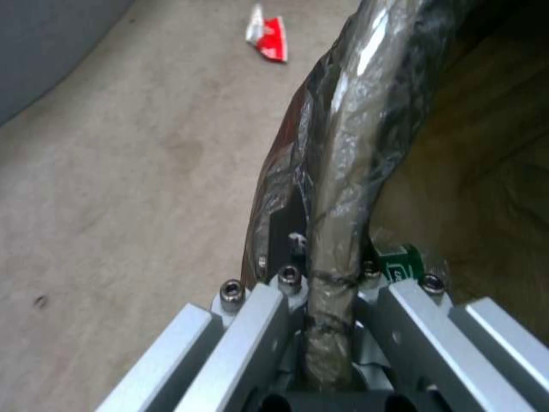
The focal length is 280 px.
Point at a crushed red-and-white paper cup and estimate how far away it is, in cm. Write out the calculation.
Pixel: (266, 35)
Opposite edges: (248, 22), (287, 45)
Apparent size = sqrt((287 - 248)^2 + (45 - 22)^2) = 45 px
Real size: about 11.4 cm
Depth = focal length * real size / apparent size = 280 * 11.4 / 45 = 70.9 cm
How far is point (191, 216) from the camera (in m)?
0.477
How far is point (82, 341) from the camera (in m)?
0.366
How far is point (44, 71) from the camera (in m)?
0.559
